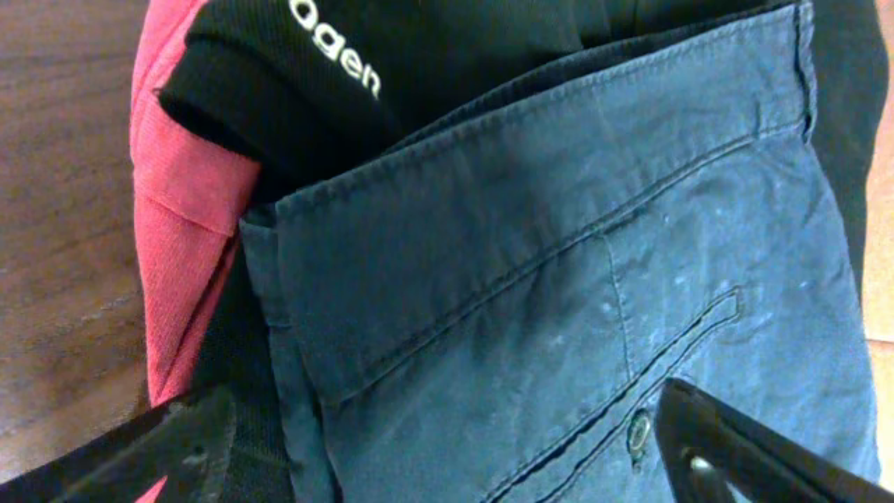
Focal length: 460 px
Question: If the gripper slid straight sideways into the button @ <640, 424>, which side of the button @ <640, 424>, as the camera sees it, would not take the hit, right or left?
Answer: right

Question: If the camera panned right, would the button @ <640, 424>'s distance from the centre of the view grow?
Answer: no

